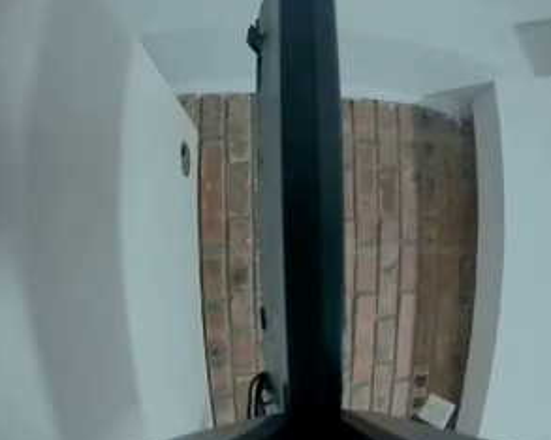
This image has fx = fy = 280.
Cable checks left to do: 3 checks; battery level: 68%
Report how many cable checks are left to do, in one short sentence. There are 3 cable checks left to do.
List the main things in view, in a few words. Brick wall, white surfaces, long black object, dark cables, small pale object
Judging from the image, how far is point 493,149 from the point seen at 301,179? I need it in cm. 78 centimetres
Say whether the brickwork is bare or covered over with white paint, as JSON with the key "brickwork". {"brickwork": "bare"}
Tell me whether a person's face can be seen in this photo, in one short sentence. No, there is no person's face in the photo.
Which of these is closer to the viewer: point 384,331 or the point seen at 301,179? the point seen at 301,179
